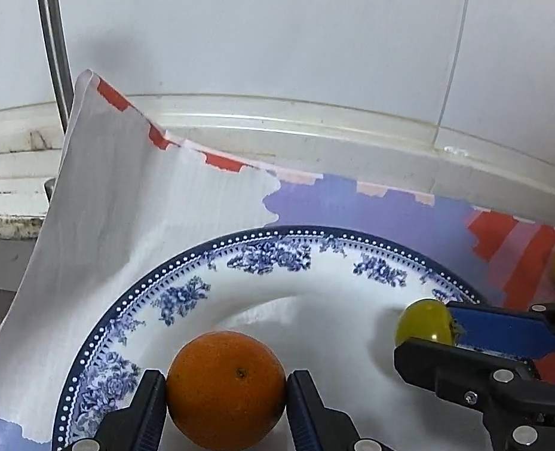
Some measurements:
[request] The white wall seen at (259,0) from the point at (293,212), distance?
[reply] Looks like 14.1 cm.
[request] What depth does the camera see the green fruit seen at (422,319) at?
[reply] Roughly 13.8 cm from the viewpoint.
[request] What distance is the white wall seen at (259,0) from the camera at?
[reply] Around 20.2 cm.
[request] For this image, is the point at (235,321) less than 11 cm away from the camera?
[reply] no
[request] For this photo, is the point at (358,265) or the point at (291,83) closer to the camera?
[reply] The point at (358,265) is nearer the lens.
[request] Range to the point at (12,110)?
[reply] 23.9 cm, roughly.
